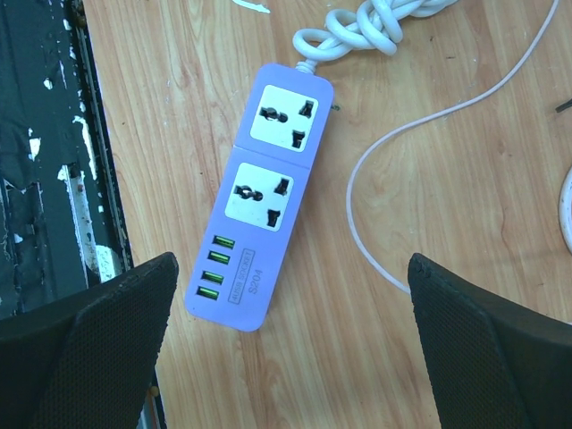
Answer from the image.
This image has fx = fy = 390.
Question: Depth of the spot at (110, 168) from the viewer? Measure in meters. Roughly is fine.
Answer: About 0.27m from the camera.

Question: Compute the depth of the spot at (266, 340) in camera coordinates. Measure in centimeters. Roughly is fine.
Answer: I'd estimate 26cm.

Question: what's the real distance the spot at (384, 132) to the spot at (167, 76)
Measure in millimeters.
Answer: I'd say 153mm.

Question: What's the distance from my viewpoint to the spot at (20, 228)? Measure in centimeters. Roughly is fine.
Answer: Depth: 26cm.

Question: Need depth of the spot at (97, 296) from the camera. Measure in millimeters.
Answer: Its depth is about 100mm.

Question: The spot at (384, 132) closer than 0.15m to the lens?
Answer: No

